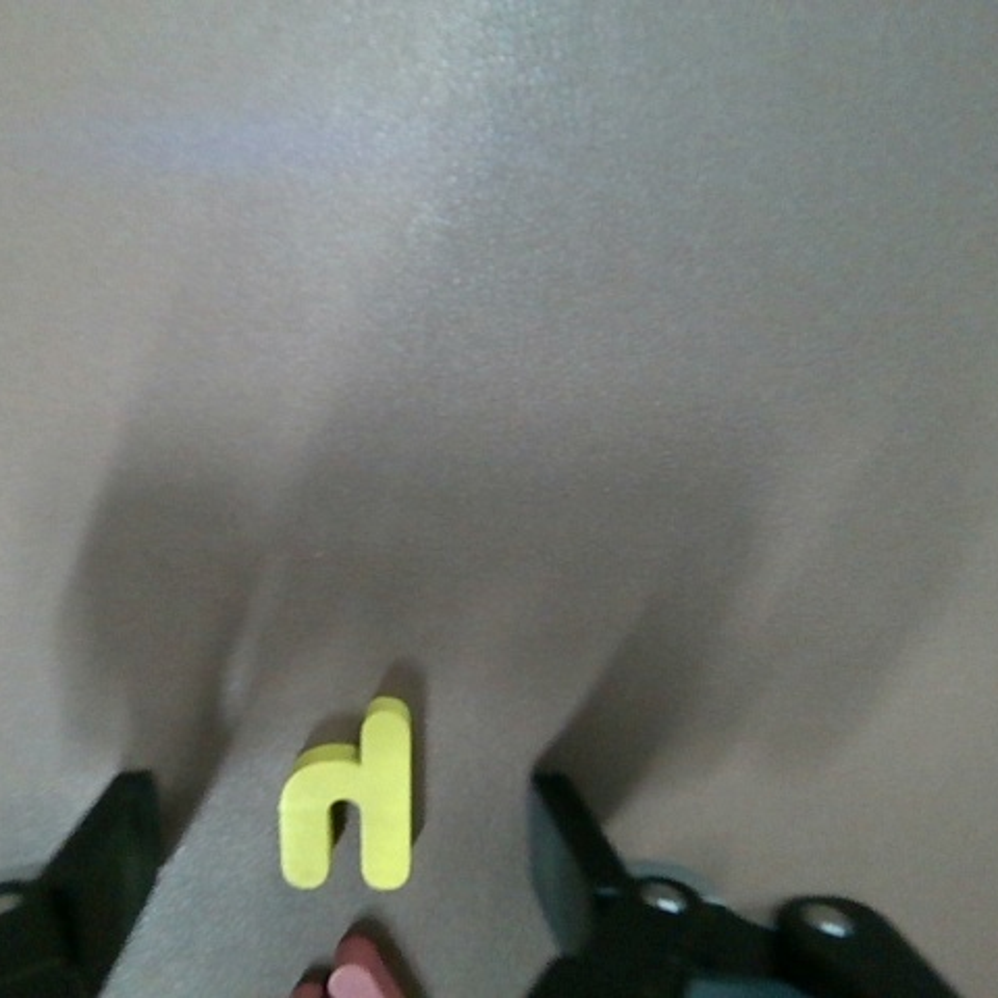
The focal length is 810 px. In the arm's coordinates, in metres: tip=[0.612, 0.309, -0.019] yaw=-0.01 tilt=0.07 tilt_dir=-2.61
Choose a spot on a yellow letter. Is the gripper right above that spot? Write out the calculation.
Yellow letter: at (373, 774)
Going straight down, the gripper lands at: (344, 795)
Gap right in the picture: about 0.009 m
Gap up in the picture: about 0.016 m
Picture right, in the arm's axes = (cos(yaw), sin(yaw)) = (cos(-0.01), sin(-0.01)) = (1.000, -0.010)
Picture up, in the arm's axes = (-sin(yaw), cos(yaw)) = (0.010, 1.000)
Move = gap right * picture right + gap up * picture up = 0.009 * (1.000, -0.010) + 0.016 * (0.010, 1.000) = (0.009, 0.016) m
Goal = tip + move = (0.612, 0.309) + (0.009, 0.016) = (0.621, 0.325) m
Length of the move = sqrt(0.009^2 + 0.016^2) = 0.018 m
Lined up (within 0.02 m)? 0.018 < 0.02, so yes
